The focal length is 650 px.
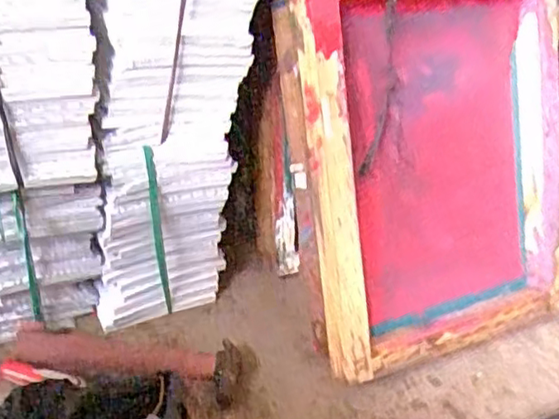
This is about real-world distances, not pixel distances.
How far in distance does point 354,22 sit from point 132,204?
323 mm

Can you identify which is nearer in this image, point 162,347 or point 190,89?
point 190,89

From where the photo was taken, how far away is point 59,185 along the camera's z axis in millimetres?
682

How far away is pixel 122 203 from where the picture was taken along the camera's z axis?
746 mm

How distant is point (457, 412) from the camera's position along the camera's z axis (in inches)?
30.83

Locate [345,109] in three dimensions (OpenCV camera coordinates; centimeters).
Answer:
(7.2, -10.9, 71.3)

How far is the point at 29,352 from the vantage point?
763mm

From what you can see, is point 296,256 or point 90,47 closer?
point 90,47

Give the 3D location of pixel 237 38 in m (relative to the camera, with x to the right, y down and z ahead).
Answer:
(-0.047, -0.189, 0.719)

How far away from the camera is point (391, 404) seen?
77.3 centimetres

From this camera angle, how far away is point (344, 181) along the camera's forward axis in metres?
0.72

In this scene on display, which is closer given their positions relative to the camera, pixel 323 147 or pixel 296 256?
pixel 323 147

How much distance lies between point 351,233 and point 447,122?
21.6cm

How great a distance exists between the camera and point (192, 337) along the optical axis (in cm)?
84.5

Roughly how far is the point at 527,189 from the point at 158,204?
486 mm

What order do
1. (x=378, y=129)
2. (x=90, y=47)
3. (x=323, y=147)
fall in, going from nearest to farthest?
1. (x=90, y=47)
2. (x=323, y=147)
3. (x=378, y=129)

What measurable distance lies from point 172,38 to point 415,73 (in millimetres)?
309

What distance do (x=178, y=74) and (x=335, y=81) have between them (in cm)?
16.8

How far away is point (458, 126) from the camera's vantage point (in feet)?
2.77

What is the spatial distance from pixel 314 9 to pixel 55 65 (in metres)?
0.26

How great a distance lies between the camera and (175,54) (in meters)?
0.65

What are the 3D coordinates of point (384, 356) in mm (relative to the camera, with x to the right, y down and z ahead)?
(125, 176, 772)

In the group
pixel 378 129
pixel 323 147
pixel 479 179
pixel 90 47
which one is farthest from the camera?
pixel 479 179
